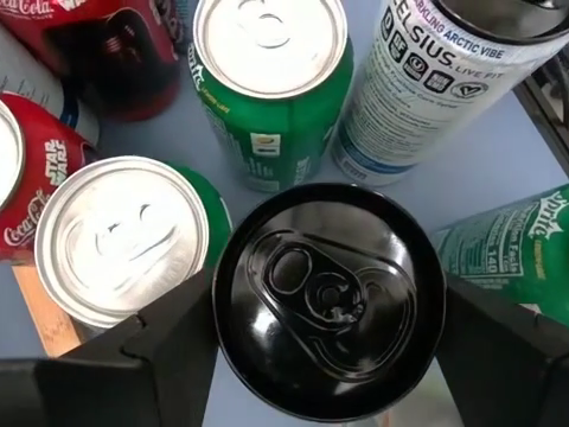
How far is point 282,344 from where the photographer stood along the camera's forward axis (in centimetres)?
9.0

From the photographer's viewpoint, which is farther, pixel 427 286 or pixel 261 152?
pixel 261 152

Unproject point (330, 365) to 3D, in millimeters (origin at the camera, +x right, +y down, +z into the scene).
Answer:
(11, 36, 89)

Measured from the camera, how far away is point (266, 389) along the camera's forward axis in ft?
0.281

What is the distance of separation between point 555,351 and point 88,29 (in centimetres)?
19.1

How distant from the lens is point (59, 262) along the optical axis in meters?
0.119

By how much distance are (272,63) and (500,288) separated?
125mm

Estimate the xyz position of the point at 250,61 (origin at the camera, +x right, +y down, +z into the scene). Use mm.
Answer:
(-12, -54, 135)

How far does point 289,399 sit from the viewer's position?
8.6 centimetres

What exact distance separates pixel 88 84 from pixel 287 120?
123 millimetres

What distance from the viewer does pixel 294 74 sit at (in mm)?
135

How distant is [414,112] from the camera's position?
0.145 meters

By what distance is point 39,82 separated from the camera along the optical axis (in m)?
0.176

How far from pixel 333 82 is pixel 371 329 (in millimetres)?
90

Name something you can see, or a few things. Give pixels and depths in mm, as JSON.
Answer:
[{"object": "black-topped can", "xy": [328, 291], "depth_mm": 92}]

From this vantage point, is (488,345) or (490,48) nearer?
(488,345)

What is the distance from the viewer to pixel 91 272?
0.388 ft

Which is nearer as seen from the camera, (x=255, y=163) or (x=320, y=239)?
(x=320, y=239)
